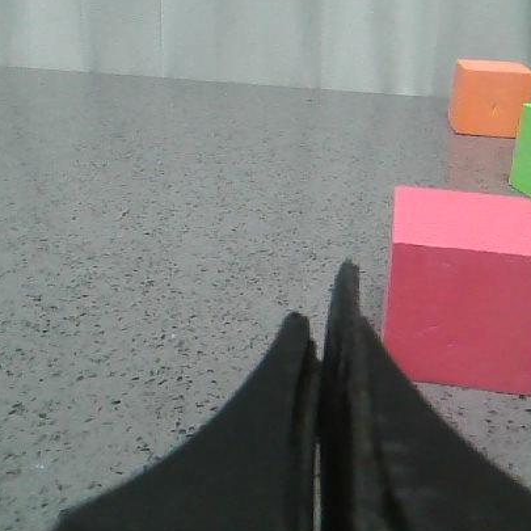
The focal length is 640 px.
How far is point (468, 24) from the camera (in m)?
0.723
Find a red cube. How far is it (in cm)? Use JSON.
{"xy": [472, 256], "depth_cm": 23.5}
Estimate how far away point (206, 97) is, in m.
0.682
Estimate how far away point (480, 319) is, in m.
0.244
